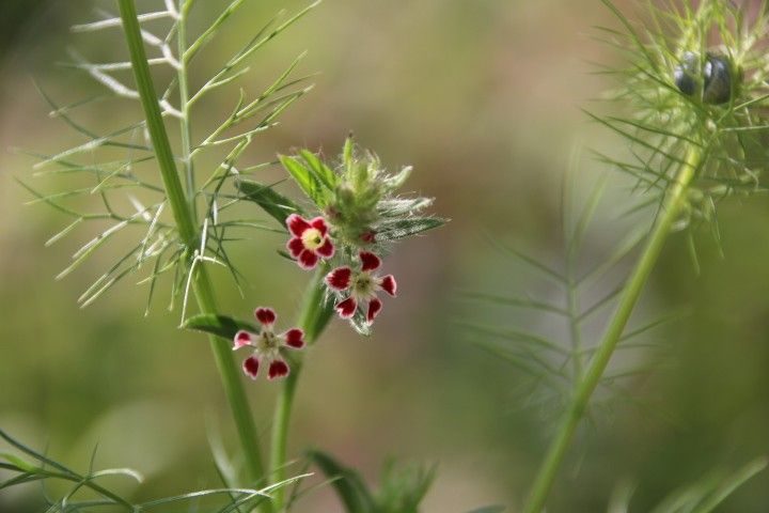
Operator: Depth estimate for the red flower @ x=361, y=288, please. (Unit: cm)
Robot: 22.1 centimetres.
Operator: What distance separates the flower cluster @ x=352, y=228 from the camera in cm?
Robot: 22.2 centimetres.
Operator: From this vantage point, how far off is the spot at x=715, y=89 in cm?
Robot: 25.6 centimetres.
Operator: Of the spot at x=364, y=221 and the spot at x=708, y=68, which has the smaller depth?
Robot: The spot at x=364, y=221.
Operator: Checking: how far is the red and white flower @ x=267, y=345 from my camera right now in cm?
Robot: 23.0 centimetres.
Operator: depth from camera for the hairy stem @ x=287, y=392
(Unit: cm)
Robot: 24.1 centimetres.
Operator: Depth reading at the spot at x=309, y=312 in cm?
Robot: 23.5 centimetres.
